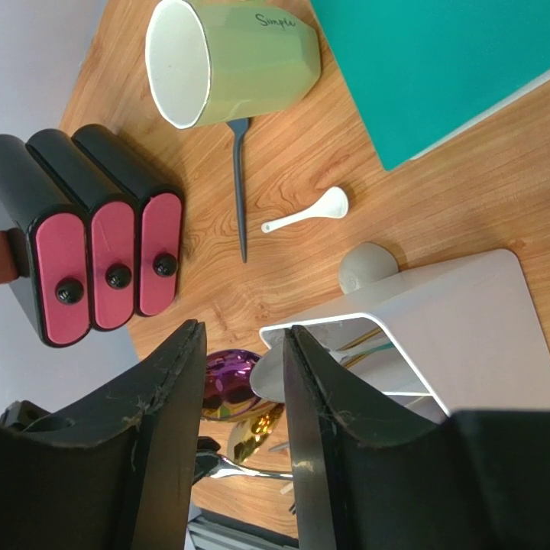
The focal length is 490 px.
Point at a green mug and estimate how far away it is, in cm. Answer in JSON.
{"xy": [237, 56], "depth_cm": 30.9}
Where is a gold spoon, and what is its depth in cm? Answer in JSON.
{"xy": [256, 432], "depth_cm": 29.7}
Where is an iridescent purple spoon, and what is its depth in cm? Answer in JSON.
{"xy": [224, 373], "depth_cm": 28.6}
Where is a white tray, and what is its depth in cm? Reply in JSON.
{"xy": [460, 331], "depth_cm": 24.8}
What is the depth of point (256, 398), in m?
0.289
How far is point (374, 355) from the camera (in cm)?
30.0
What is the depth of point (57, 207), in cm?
49.8
